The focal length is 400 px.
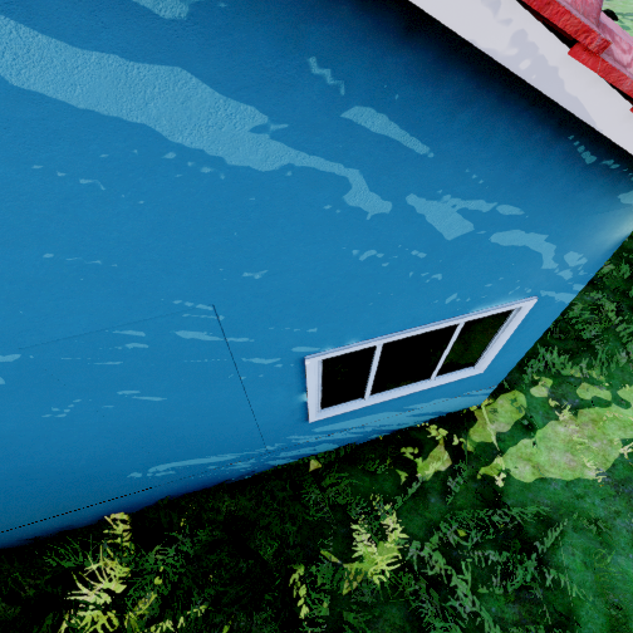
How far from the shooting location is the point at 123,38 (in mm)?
1130

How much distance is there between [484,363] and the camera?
4.31 metres

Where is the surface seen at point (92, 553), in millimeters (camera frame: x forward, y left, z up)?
(5004, 2729, -2871)

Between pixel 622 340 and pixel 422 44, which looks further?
pixel 622 340

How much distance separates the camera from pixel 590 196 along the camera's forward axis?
2.42 meters

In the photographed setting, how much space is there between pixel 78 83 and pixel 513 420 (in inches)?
241

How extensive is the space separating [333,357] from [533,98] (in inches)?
84.8

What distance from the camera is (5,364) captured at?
7.06 ft

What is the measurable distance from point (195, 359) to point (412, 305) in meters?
1.55

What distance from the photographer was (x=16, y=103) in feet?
3.90

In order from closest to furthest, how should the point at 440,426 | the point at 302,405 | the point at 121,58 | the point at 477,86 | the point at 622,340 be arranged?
the point at 121,58
the point at 477,86
the point at 302,405
the point at 440,426
the point at 622,340

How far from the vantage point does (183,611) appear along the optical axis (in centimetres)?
462

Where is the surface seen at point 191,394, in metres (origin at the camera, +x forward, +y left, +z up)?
(3.03, 0.93, -0.58)

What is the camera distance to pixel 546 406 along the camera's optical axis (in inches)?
230

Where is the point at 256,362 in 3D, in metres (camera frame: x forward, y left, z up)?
(2.91, 0.43, -0.32)

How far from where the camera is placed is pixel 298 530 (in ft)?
16.7

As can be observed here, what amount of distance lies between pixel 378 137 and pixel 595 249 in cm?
228

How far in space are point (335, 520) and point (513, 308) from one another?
11.4 feet

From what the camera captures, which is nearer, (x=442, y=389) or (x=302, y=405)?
(x=302, y=405)

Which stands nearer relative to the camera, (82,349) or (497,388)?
(82,349)

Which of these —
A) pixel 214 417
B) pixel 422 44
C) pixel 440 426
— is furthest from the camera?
pixel 440 426

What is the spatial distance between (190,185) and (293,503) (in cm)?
462

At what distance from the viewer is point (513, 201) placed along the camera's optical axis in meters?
2.25
